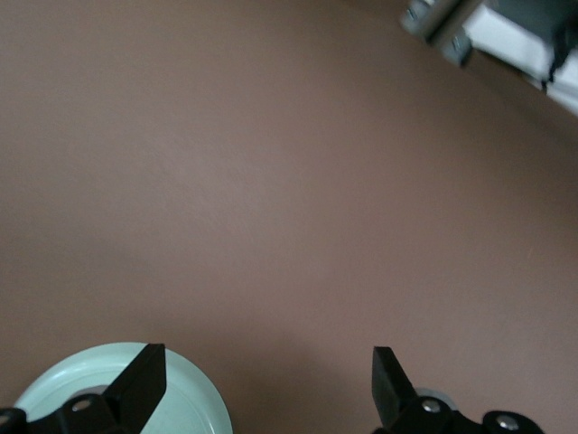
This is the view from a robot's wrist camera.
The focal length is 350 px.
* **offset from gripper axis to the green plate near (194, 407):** left 6.7 cm and down 9.5 cm
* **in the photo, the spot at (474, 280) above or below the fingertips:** above
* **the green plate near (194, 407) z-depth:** 27.7 cm
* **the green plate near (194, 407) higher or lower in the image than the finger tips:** lower
